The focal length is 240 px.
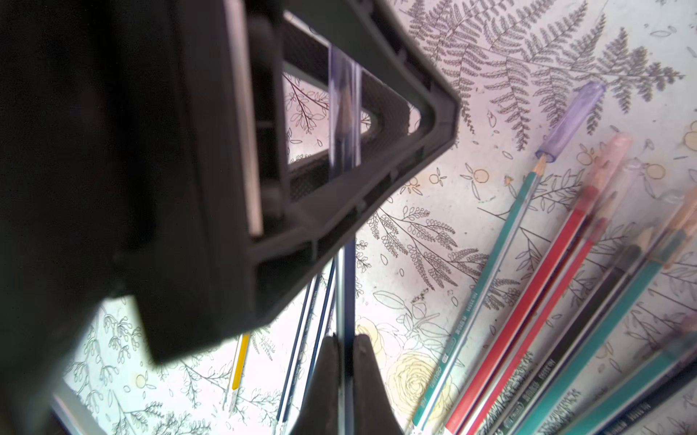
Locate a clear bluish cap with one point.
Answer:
(343, 113)

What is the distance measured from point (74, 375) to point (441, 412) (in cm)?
28.2

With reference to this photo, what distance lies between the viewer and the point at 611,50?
0.14 metres

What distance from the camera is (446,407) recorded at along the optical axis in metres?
0.14

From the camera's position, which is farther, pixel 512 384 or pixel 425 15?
pixel 425 15

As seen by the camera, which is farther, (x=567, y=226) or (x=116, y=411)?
(x=116, y=411)

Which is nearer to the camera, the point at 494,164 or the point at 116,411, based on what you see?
the point at 494,164

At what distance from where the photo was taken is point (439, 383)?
0.463 feet

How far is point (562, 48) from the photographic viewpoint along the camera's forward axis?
14.8 cm

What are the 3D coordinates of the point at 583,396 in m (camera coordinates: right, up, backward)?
(0.130, -0.092, -0.132)

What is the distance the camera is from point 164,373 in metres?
0.18

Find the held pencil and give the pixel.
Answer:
(349,263)

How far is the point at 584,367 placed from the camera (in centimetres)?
12.8

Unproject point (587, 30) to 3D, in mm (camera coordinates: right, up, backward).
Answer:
(146, 103, -146)

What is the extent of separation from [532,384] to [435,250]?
82 mm

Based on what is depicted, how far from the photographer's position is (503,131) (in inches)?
5.93

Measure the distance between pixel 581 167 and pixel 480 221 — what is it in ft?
0.20

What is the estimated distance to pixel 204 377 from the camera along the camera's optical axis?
0.577 feet

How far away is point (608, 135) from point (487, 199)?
0.07m
